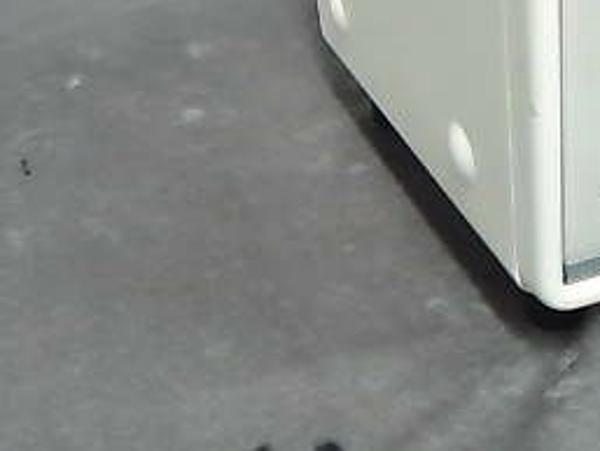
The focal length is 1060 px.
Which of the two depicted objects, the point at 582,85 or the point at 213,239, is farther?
the point at 213,239

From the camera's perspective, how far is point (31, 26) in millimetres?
612

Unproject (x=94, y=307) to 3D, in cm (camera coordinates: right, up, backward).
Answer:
(-7.2, -2.9, -37.0)

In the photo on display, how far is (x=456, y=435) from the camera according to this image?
0.29 m

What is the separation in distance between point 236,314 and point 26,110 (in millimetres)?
215

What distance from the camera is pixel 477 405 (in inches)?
11.81

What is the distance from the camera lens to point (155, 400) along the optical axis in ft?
1.06

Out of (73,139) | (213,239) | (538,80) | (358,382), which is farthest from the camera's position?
(73,139)

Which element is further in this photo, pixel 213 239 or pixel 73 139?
pixel 73 139

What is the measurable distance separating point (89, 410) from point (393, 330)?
97 millimetres

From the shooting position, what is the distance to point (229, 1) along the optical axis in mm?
597

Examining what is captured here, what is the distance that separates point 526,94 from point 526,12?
21mm

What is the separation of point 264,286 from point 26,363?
0.08 m

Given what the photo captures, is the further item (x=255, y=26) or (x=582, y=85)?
(x=255, y=26)

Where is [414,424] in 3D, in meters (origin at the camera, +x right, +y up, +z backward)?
(0.032, -0.056, -0.299)

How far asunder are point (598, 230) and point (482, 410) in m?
0.06

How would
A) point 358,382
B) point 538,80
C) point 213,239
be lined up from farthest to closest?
point 213,239
point 358,382
point 538,80

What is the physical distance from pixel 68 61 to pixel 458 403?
33.7 cm

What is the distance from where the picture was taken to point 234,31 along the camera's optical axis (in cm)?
56.0

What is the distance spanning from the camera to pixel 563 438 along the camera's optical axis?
0.29 meters

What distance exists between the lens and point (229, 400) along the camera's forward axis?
12.52 inches

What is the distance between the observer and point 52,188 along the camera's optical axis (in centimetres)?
44.6

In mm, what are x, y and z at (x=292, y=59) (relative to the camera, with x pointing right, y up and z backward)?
(-3, 82, -520)
